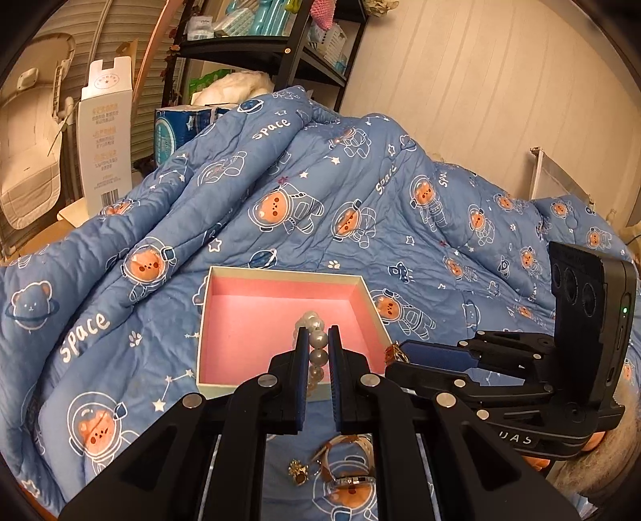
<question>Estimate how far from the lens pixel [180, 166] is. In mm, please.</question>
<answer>335 millimetres</answer>
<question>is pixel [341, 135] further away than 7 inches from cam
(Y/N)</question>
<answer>Y</answer>
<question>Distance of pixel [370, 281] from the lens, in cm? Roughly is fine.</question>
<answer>41 centimetres</answer>
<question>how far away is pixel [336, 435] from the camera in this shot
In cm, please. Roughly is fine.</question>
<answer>20 centimetres</answer>
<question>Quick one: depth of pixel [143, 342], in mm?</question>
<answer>206 millimetres</answer>
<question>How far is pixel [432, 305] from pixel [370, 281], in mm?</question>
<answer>121 millimetres</answer>
